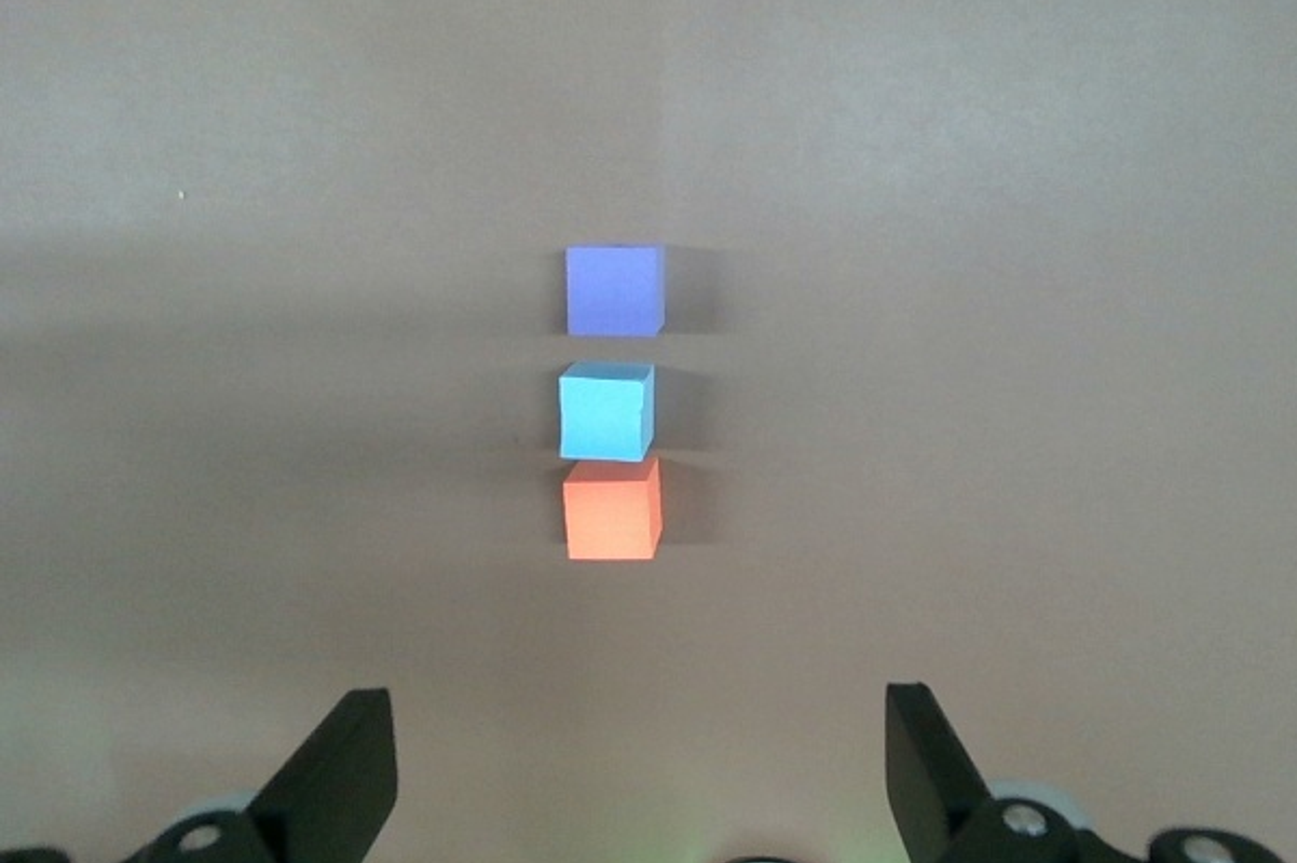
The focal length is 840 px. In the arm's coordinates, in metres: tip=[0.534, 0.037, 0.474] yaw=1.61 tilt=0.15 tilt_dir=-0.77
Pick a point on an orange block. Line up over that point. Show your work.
Orange block: pixel (611, 499)
Where the gripper would land: (743, 337)
Offset right in the image ≈ -0.093 m
Offset up in the image ≈ -0.109 m
Image right, in the arm's axes = (cos(yaw), sin(yaw)) = (cos(1.61), sin(1.61)) = (-0.039, 0.999)
Image up, in the arm's axes = (-sin(yaw), cos(yaw)) = (-0.999, -0.039)
Move = offset right × image right + offset up × image up = -0.093 × (-0.039, 0.999) + (-0.109) × (-0.999, -0.039) = (0.113, -0.089) m
New position = tip + move = (0.534, 0.037) + (0.113, -0.089) = (0.647, -0.052) m
Distance to move = √(0.113² + (-0.089)²) = 0.144 m
Lined up to begin with (within 0.02 m)? 0.144 ≥ 0.02, so no
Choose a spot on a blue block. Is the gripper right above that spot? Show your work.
Blue block: pixel (607, 398)
Where the gripper would land: (743, 337)
Offset right in the image ≈ -0.093 m
Offset up in the image ≈ -0.034 m
Image right, in the arm's axes = (cos(yaw), sin(yaw)) = (cos(1.61), sin(1.61)) = (-0.039, 0.999)
Image up, in the arm's axes = (-sin(yaw), cos(yaw)) = (-0.999, -0.039)
Move = offset right × image right + offset up × image up = -0.093 × (-0.039, 0.999) + (-0.034) × (-0.999, -0.039) = (0.038, -0.092) m
New position = tip + move = (0.534, 0.037) + (0.038, -0.092) = (0.572, -0.055) m
Distance to move = √(0.038² + (-0.092)²) = 0.100 m
Lined up (within 0.02 m)? 0.100 ≥ 0.02, so no
